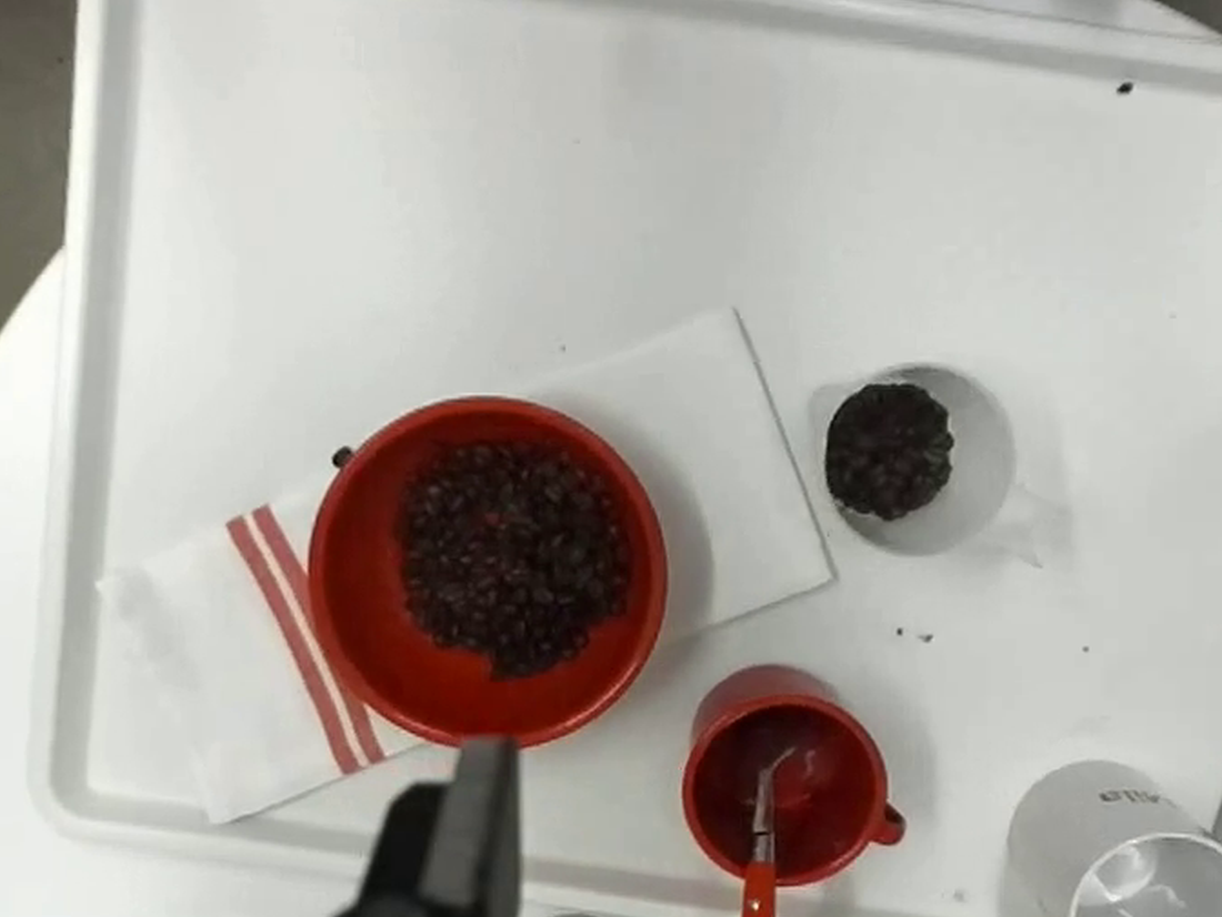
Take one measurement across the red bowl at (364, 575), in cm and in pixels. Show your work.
Actual size ≈ 16.3 cm
Edge pixels: (309, 566), (665, 574)
Size in pixels = √((665 - 309)² + (574 - 566)²) = 356 px
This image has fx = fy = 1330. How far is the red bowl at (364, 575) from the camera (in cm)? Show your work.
Depth = focal length × actual size / size in pixels = 1330 × 16.3 / 356 = 60.9 cm
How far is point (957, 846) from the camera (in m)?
0.680
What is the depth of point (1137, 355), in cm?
62.8
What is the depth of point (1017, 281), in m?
0.624
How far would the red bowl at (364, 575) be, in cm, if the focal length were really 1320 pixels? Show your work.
Depth = focal length × actual size / size in pixels = 1320 × 16.3 / 356 = 60.4 cm
